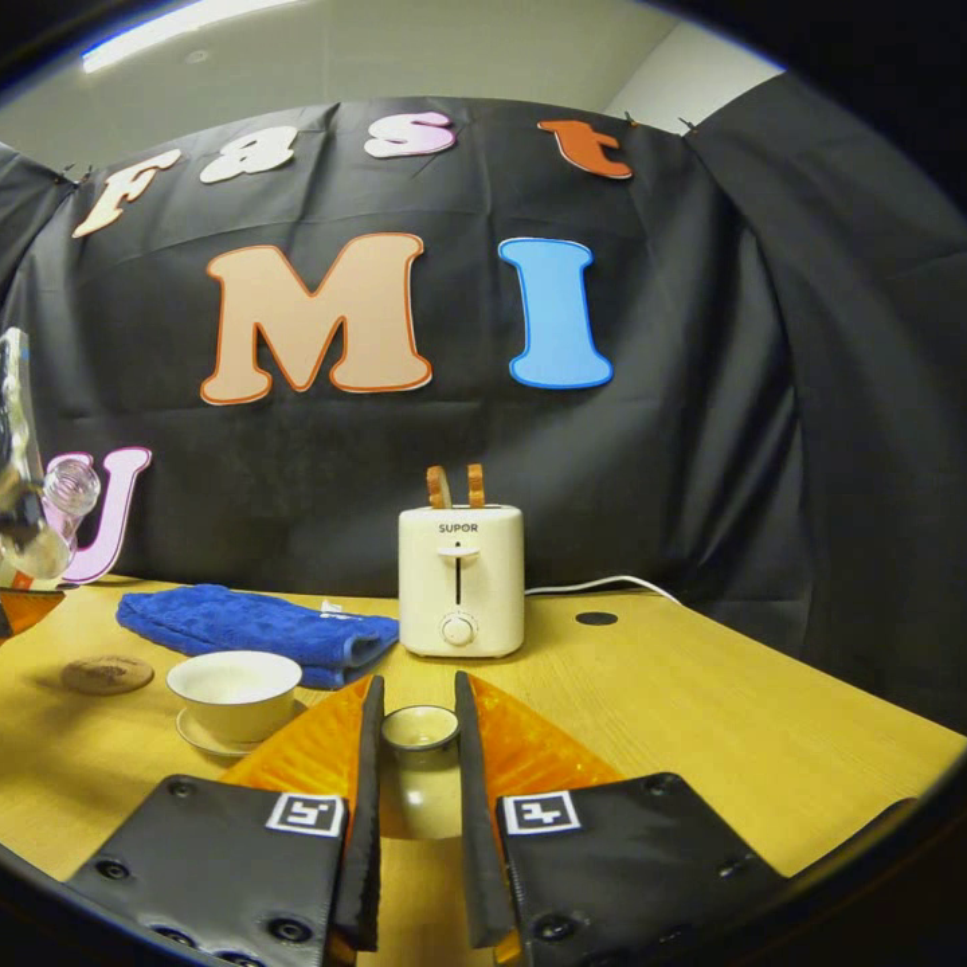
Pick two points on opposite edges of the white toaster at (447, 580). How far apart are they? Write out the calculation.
Physical span ≈ 12.5 cm
Opposite edges: (399, 580), (523, 580)
Span in the image = 523 - 399 = 124 px
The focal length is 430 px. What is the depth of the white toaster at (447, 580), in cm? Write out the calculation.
Distance from the camera = focal length × physical span / span in the image = 430 × 12.5 / 124 = 43.3 cm
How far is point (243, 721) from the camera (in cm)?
21.1
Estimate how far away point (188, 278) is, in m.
0.640
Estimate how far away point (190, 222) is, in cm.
64.1
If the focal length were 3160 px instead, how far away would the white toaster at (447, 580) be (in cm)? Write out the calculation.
Distance from the camera = focal length × physical span / span in the image = 3160 × 12.5 / 124 = 318.5 cm
